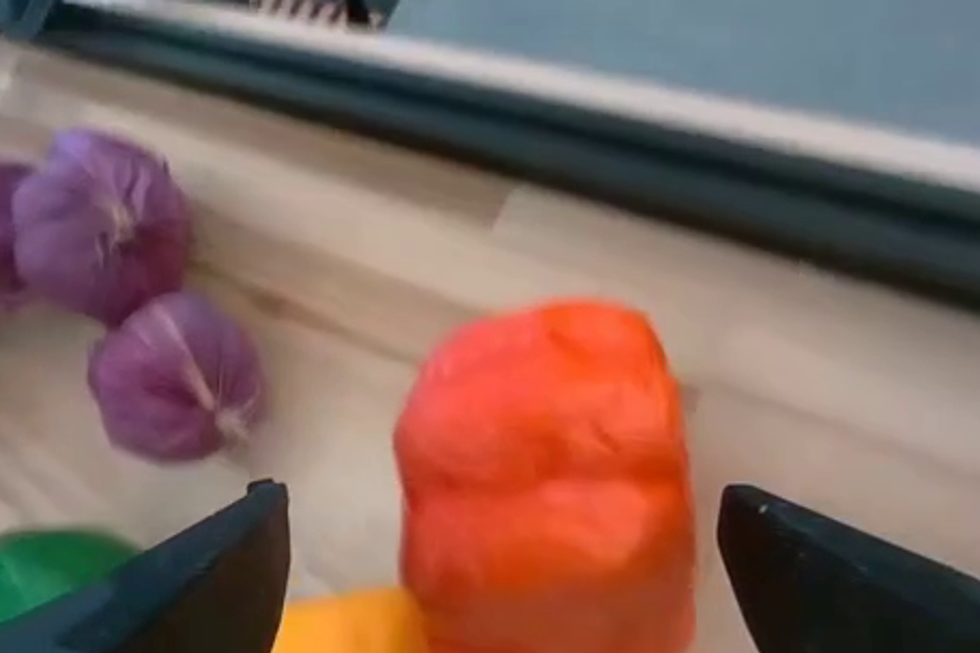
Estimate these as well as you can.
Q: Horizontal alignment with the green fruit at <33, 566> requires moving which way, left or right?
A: Left.
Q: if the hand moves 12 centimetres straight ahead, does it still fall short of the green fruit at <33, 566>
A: No.
